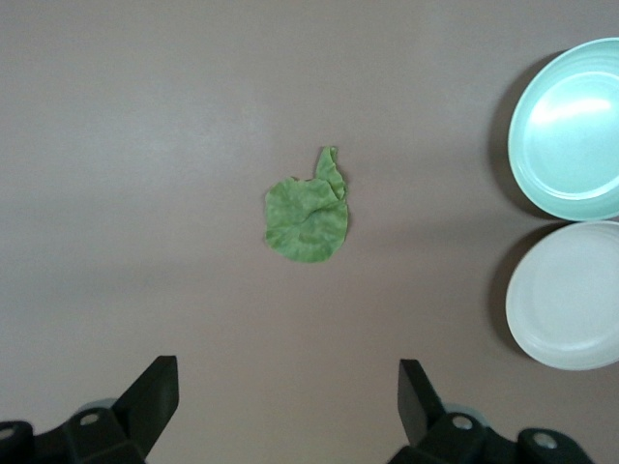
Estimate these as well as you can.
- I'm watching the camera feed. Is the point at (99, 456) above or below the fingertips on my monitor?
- below
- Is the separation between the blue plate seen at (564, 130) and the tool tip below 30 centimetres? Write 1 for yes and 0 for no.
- 0
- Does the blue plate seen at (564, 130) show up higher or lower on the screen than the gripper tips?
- higher
